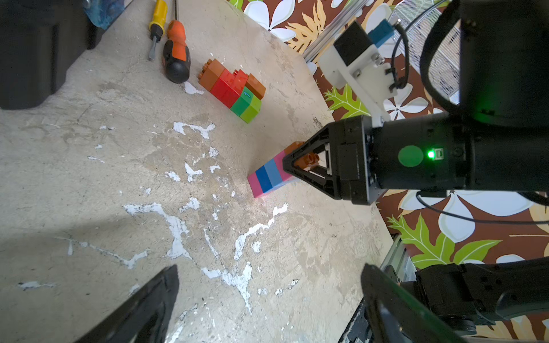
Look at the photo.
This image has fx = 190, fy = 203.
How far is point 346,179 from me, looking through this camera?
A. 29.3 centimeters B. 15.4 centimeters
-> B. 15.4 centimeters
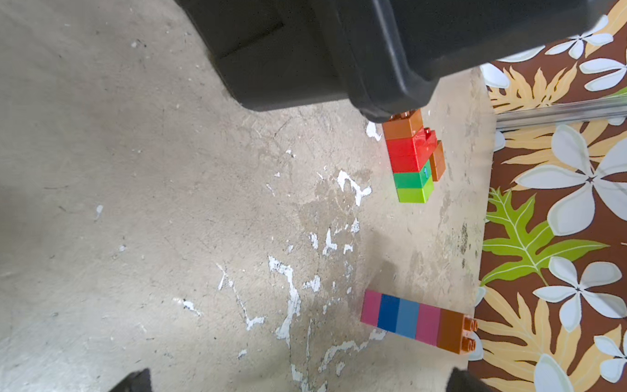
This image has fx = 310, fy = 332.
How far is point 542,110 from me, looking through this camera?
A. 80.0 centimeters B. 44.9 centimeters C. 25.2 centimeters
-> A. 80.0 centimeters
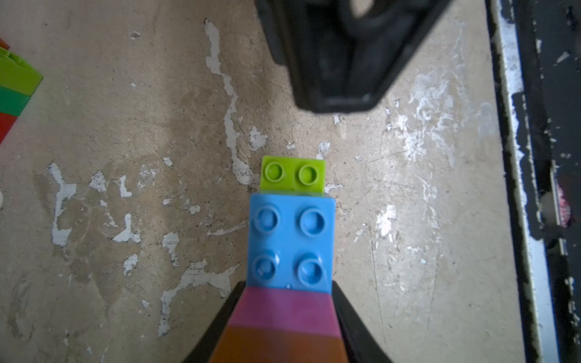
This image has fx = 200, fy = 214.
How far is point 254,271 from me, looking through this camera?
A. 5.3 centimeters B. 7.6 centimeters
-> B. 7.6 centimeters
